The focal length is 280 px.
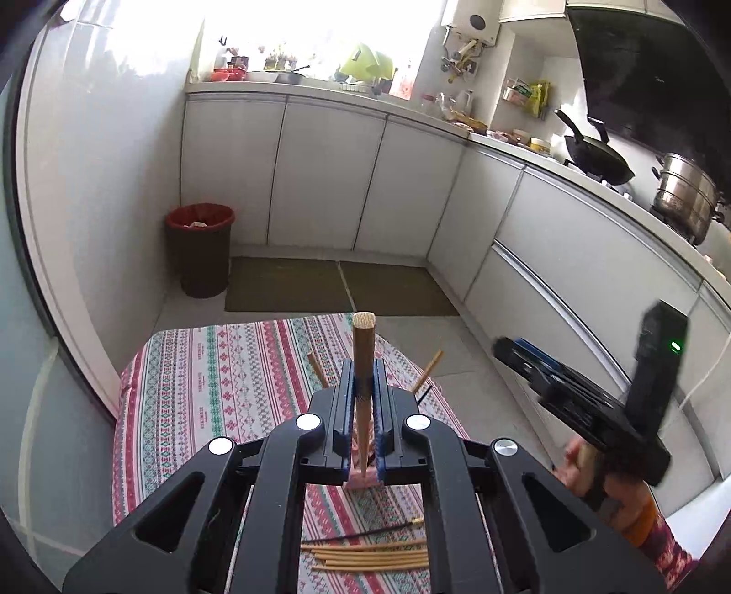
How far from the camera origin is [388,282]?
133.6 cm

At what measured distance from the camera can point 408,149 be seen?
3.492 ft

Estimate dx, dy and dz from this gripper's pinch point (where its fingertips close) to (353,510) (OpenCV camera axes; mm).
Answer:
(-17, 271, 191)

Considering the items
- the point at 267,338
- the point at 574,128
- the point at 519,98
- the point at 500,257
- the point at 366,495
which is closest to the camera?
the point at 366,495

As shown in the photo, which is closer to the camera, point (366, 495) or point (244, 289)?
point (366, 495)

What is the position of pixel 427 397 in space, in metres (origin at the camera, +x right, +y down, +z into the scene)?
(0.124, 0.196, 0.523)

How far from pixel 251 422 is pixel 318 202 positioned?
0.954 metres

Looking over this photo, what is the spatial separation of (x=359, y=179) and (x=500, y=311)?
2.539ft

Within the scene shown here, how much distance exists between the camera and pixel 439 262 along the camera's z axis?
1352 millimetres

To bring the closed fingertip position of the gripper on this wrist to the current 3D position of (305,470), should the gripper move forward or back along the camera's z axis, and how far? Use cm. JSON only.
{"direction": "back", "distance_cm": 6.7}

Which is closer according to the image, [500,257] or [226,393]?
[226,393]

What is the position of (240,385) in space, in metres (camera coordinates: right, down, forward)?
(-0.218, 0.152, 0.440)

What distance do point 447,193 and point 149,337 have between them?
1.367 m

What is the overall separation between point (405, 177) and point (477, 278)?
0.534 m

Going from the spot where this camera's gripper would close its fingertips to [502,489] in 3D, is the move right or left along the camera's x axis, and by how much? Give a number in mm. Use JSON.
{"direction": "right", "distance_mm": 34}

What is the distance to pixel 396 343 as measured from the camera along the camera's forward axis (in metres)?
1.032

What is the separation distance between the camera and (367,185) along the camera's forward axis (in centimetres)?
113.5

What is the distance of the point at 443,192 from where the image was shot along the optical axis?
1233 millimetres

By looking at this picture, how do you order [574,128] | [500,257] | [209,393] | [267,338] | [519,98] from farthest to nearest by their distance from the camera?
1. [519,98]
2. [500,257]
3. [574,128]
4. [267,338]
5. [209,393]

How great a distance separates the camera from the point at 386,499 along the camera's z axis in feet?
1.131

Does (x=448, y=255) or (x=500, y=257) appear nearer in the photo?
(x=500, y=257)

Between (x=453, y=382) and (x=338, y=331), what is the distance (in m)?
0.540

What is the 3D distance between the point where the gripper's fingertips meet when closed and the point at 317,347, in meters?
0.443

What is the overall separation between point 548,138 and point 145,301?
2009 millimetres

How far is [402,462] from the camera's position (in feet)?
0.215

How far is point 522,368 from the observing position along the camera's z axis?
166 millimetres

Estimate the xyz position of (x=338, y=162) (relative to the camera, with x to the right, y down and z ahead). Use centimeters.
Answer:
(-10.6, -54.4, 104.0)
